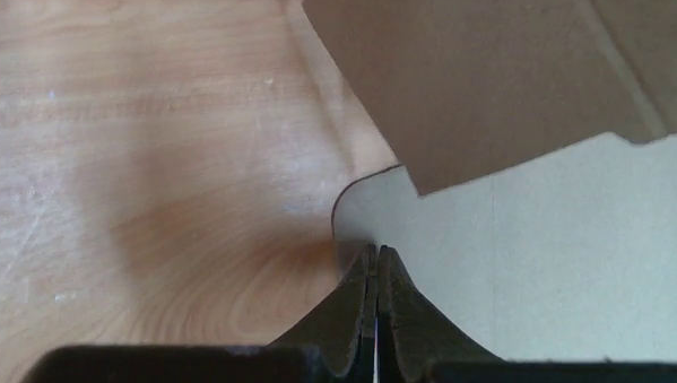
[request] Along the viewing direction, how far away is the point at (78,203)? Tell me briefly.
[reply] Roughly 122 mm from the viewpoint.
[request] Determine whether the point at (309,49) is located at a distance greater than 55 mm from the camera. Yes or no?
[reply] yes
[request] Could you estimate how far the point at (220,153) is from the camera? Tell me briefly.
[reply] 132 mm or so.
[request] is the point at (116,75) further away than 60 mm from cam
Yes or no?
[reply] yes
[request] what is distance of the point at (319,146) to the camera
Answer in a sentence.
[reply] The camera is 142 mm from the point at (319,146).
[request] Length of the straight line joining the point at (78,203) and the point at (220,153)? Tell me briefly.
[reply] About 35 mm, straight-line.
